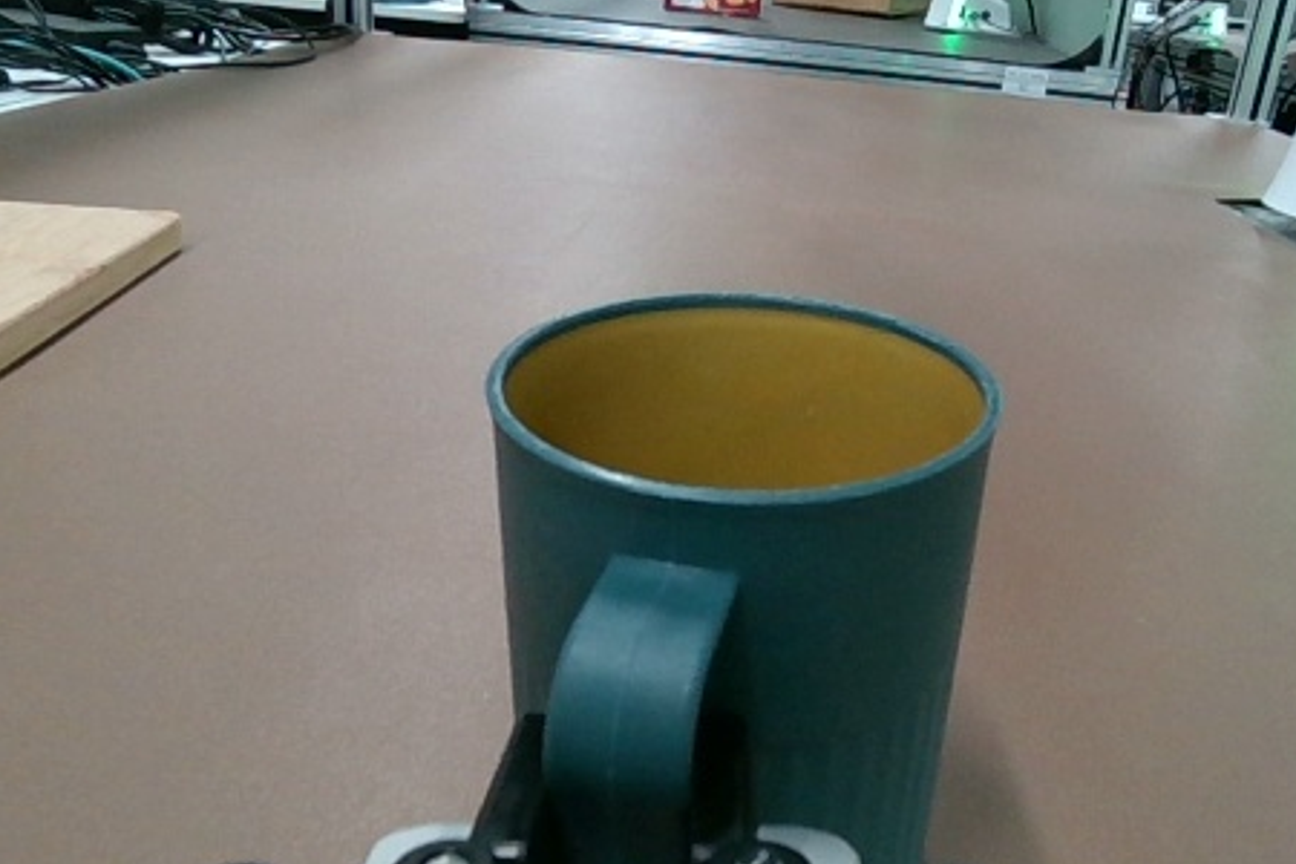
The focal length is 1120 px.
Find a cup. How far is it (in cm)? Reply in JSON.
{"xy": [750, 563], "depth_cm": 14.8}
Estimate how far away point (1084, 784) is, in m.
0.23
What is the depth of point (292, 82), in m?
1.07
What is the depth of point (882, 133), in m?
1.09
